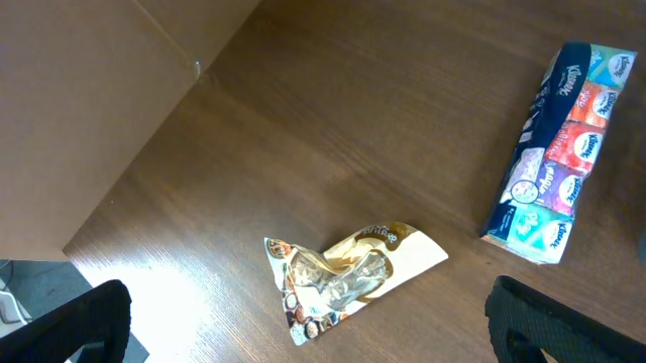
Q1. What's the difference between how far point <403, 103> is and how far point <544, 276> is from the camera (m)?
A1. 0.11 m.

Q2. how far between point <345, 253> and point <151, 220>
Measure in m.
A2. 0.33 m.

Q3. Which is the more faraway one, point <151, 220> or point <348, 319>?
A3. Point <151, 220>.

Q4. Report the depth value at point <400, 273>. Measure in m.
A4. 0.40 m.

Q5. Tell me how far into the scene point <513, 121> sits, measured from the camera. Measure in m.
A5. 0.44 m.

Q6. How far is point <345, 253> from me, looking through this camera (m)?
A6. 0.40 m.

